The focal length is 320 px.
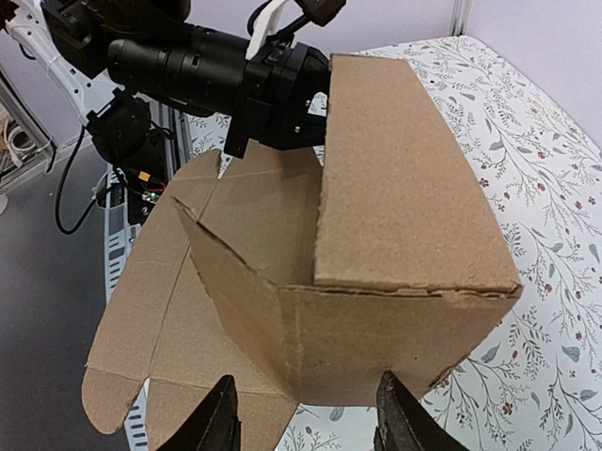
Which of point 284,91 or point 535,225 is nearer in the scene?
point 284,91

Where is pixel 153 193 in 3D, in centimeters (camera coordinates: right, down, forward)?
(-21.6, -4.4, 43.2)

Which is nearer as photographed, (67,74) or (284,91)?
(284,91)

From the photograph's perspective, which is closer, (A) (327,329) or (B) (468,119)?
(A) (327,329)

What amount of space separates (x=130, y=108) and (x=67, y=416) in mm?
416

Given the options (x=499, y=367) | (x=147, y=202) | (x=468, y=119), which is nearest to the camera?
(x=499, y=367)

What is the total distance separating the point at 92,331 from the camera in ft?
1.135

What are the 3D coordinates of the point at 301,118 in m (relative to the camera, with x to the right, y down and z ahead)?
(0.000, -0.067, 0.197)

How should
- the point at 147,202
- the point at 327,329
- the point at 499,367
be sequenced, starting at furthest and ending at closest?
the point at 147,202, the point at 499,367, the point at 327,329

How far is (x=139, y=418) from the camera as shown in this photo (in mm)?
287

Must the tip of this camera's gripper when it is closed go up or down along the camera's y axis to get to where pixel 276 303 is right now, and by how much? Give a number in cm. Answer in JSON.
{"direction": "up", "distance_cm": 3.4}

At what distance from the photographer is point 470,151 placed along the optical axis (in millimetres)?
439

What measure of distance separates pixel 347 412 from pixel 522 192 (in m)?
0.381

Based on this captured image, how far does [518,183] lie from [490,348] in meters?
0.251

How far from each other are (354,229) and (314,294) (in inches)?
0.72

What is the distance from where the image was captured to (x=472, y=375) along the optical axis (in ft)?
0.934

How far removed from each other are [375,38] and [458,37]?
0.220m

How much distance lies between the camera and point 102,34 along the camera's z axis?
169 mm

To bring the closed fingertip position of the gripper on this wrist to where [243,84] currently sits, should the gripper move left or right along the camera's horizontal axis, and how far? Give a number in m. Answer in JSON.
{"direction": "left", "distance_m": 0.034}

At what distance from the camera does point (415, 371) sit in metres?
0.090

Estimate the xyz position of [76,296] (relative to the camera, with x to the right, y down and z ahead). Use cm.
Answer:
(-32.4, 10.5, 37.5)

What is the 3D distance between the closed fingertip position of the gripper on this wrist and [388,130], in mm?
92

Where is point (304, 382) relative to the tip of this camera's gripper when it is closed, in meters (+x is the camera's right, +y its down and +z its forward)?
(0.000, 0.006, 0.014)

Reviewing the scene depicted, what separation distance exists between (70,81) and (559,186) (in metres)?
0.706

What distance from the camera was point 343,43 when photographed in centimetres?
63.1

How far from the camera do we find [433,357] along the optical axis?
0.081 metres

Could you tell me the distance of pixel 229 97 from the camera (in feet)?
0.621
